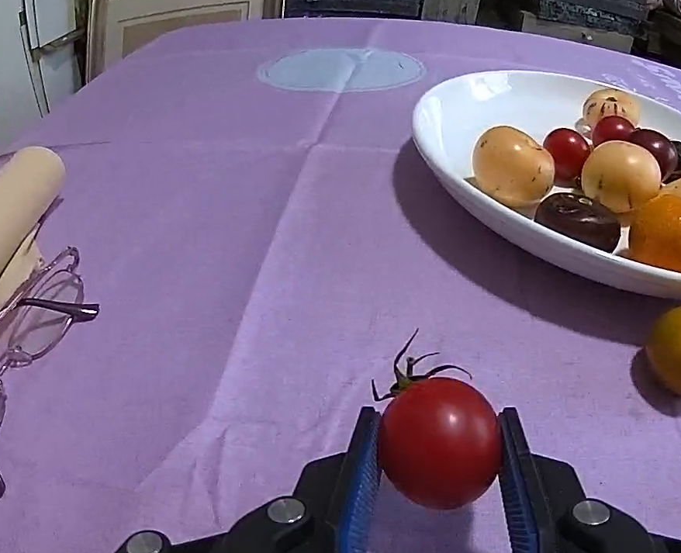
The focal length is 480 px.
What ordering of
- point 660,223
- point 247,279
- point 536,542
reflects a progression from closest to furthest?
point 536,542, point 660,223, point 247,279

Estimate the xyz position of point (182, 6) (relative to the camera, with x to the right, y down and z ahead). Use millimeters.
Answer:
(-489, -761, 1161)

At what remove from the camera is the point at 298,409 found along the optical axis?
0.541 feet

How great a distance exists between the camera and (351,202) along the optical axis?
261 millimetres

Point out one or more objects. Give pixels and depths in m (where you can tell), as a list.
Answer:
- glasses [3, 345]
- white bowl [477, 114]: 0.307 m
- purple counter [206, 254]: 0.233 m
- red tomato [440, 442]: 0.095 m

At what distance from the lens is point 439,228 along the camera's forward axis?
0.791ft

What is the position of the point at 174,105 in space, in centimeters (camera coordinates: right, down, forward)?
(-15.4, -15.1, 39.2)

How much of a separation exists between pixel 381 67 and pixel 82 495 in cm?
43.5

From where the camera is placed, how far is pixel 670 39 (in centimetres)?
105.6

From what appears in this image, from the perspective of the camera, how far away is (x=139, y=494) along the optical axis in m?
0.140

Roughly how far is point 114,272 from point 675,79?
726mm

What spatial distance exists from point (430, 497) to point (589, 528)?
0.041 meters

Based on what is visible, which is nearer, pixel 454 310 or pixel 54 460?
pixel 54 460

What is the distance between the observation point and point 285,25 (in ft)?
2.000

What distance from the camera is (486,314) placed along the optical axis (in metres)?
0.195

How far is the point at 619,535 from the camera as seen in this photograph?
5.8 centimetres

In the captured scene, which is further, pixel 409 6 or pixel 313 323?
pixel 409 6

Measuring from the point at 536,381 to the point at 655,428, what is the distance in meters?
0.052
